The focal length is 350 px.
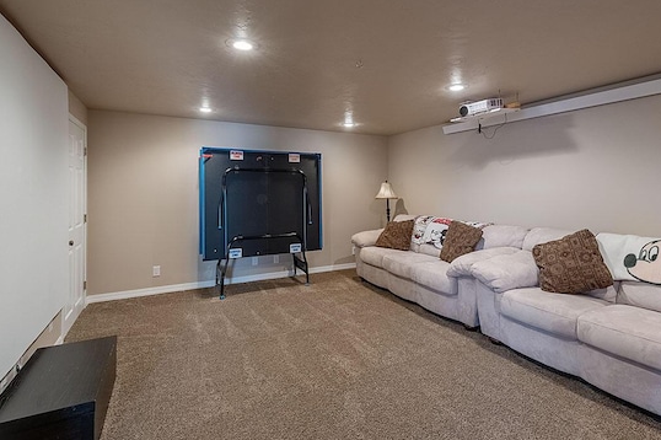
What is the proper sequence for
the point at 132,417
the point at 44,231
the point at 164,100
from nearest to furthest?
the point at 132,417 → the point at 44,231 → the point at 164,100

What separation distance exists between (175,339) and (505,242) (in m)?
3.50

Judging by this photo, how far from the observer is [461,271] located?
3259 mm

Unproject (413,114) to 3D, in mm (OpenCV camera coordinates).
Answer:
(1096, -1372, 4560)

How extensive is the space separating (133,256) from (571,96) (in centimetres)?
537

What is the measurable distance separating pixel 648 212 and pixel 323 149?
13.6 feet

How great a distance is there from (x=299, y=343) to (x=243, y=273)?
2388 millimetres

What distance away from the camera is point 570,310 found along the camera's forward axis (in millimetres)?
2376

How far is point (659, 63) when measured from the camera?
8.79 ft

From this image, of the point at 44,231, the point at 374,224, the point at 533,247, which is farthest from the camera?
the point at 374,224

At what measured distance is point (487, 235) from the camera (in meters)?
3.98

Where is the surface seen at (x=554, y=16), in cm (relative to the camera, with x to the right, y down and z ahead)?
(130, -118, 200)

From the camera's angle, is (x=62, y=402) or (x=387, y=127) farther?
(x=387, y=127)

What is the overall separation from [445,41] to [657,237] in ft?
7.96

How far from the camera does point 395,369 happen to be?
2.56 meters

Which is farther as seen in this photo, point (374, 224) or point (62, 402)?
point (374, 224)

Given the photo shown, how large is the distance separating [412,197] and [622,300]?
3.49 metres

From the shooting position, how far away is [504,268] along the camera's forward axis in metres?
2.95

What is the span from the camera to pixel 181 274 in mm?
4797

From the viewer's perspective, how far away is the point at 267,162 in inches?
189

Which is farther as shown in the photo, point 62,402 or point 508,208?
point 508,208

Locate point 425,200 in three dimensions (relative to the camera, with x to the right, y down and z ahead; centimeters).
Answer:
(154, -30, 553)

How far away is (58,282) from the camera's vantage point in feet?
9.58
